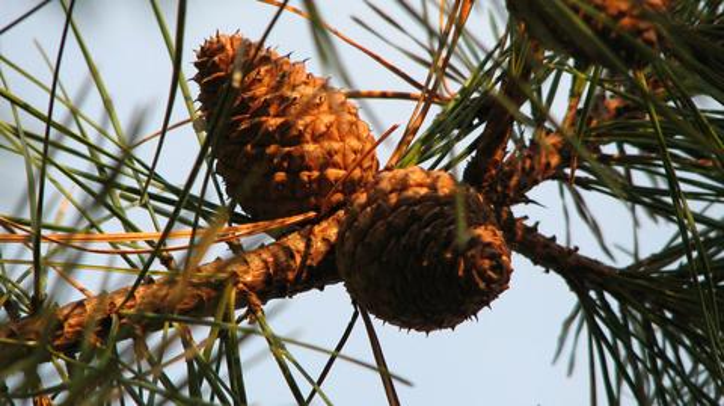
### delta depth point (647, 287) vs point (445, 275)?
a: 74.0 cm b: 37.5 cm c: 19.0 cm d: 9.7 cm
d

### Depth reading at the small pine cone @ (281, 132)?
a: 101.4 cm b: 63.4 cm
b

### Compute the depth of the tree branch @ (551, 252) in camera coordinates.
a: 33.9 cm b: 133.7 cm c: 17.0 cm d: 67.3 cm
d

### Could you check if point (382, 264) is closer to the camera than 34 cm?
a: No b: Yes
a

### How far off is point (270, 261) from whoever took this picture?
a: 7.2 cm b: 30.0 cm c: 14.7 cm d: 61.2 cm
d

